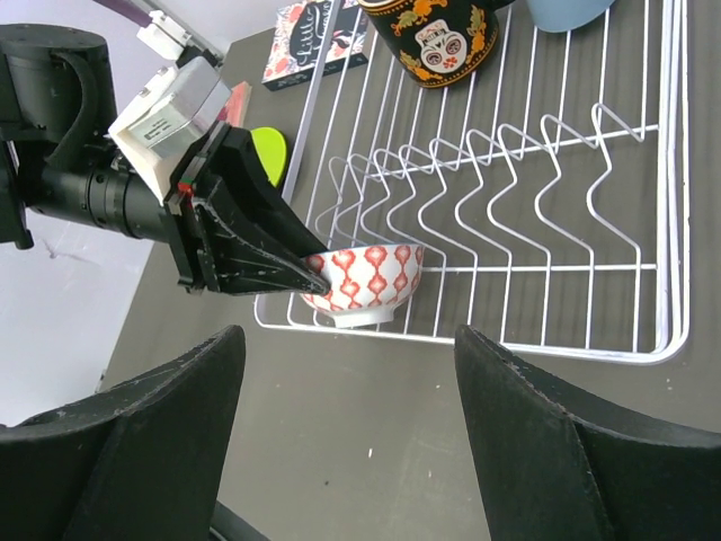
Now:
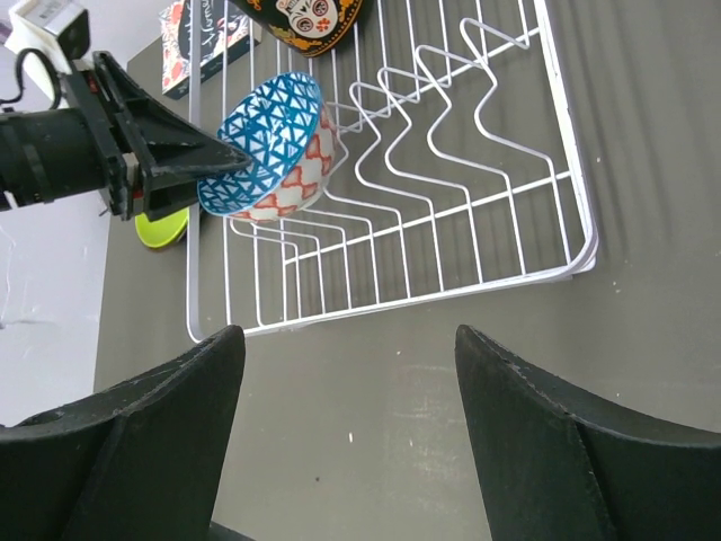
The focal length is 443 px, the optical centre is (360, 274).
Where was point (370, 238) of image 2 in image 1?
[441, 271]
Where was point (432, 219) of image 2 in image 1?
[508, 270]
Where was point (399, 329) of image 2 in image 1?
[446, 364]
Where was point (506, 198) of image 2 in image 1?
[586, 272]
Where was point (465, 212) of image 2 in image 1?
[543, 274]
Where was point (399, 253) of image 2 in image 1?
[466, 293]
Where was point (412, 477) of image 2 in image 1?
[424, 508]
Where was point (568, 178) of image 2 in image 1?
[653, 271]
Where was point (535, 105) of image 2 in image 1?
[635, 194]
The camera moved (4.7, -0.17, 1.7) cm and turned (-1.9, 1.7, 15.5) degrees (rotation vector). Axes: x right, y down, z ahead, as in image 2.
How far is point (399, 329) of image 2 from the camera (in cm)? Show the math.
In image 1: (446, 364)
Lens distortion: small
With the camera's turn undone = (446, 364) rotated by (1.9, -1.7, -15.5) degrees = (451, 324)
Disparity in x = 451 − 399 = 52 px
Pixels from centre = 451 − 360 = 91 px
Depth = (focal length × move right − pixels from centre × move ahead) / disparity = (443 × 4.7 − 91 × 1.7) / 52 = (2082.1 − 154.7) / 52 = 1927.4 / 52 = 37.1 cm
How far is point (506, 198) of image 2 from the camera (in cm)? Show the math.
In image 1: (586, 272)
Lens distortion: small
With the camera's turn undone = (586, 272) rotated by (1.9, -1.7, -15.5) degrees = (560, 200)
Disparity in x = 560 − 506 = 54 px
Pixels from centre = 560 − 360 = 200 px
Depth = (focal length × move right − pixels from centre × move ahead) / disparity = (443 × 4.7 − 200 × 1.7) / 54 = (2082.1 − 340) / 54 = 1742.1 / 54 = 32.3 cm
